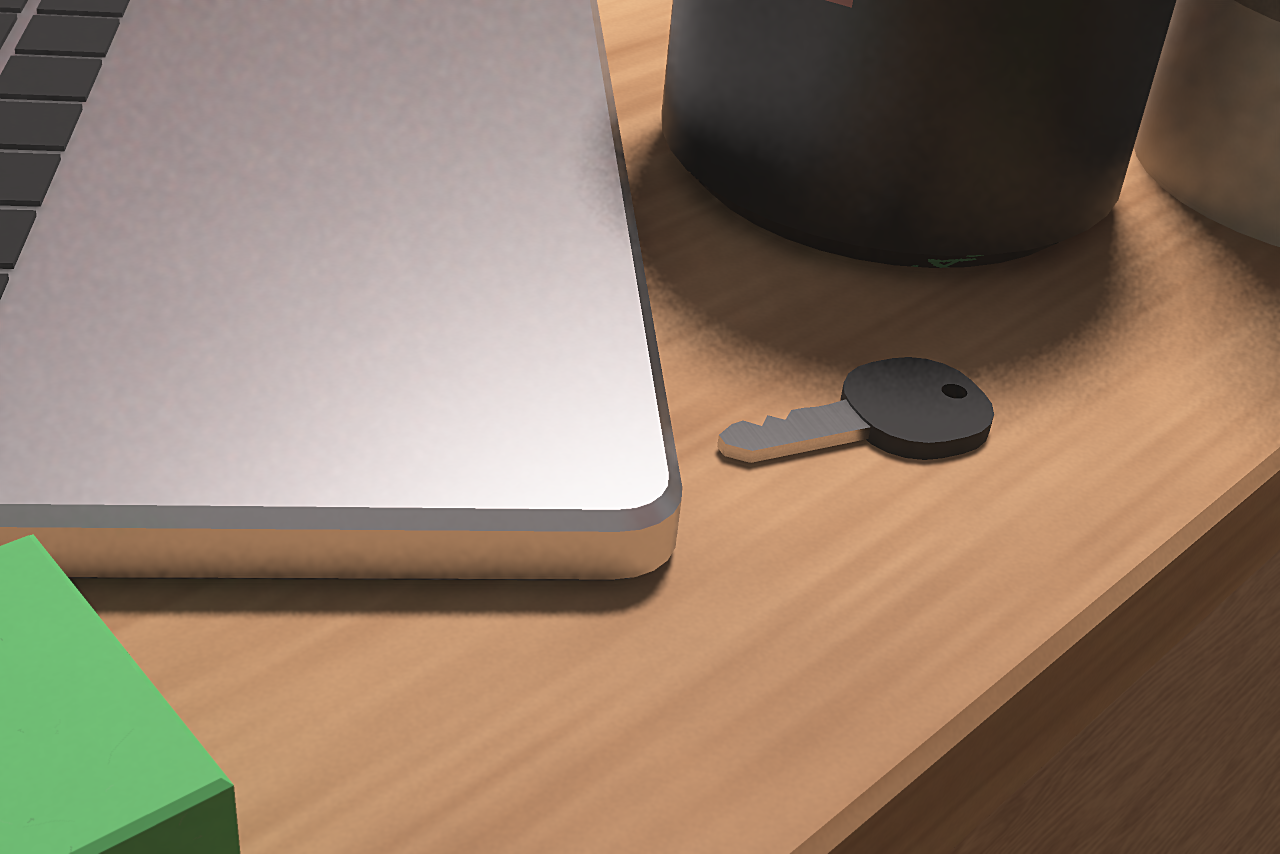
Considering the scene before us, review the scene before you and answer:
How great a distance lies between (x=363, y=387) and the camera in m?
0.221

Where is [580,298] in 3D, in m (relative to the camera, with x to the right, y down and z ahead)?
(-0.009, -0.019, 0.244)

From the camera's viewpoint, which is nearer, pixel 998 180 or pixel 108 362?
pixel 108 362

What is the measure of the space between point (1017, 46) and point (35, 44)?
0.581 ft

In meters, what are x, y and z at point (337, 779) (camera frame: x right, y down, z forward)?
(-0.034, 0.039, 0.180)

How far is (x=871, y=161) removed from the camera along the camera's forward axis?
0.268 m

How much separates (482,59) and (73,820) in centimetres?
20.3

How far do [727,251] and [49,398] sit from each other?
0.120m

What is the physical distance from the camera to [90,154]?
26.8cm

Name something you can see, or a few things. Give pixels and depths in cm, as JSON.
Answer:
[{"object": "key", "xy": [878, 414], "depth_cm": 24.1}]

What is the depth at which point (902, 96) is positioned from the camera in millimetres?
260

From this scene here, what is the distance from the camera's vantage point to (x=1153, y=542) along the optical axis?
22.7cm

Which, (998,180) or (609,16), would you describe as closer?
(998,180)

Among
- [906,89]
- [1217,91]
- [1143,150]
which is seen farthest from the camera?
[1143,150]

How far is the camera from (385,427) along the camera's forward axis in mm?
214

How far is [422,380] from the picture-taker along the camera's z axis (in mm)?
223

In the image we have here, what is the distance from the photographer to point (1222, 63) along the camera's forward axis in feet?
0.978

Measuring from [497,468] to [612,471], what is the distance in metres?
0.015
